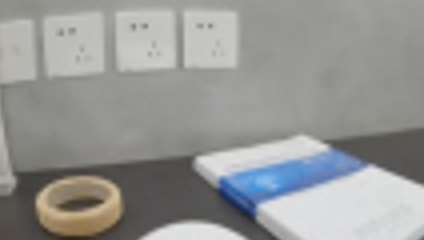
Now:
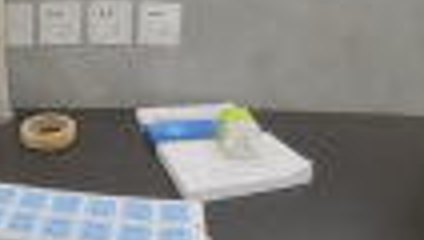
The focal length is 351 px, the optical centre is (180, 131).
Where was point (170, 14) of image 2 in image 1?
[223, 25]
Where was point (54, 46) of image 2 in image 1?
[67, 78]
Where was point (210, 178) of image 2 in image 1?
out of view
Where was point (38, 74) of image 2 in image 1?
[46, 120]
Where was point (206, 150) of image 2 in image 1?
[325, 203]
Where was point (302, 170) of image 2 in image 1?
out of view
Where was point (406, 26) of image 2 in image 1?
out of view
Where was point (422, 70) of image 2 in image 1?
out of view
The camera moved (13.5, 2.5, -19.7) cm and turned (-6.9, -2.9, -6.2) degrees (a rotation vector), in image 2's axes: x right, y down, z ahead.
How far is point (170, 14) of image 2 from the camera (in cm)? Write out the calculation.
Match in image 1: (223, 25)
Lens distortion: too large to triangulate
Depth ~ 69.2 cm
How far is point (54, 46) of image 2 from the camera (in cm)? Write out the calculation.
Match in image 1: (67, 78)
Lens distortion: too large to triangulate
Depth ~ 68.3 cm
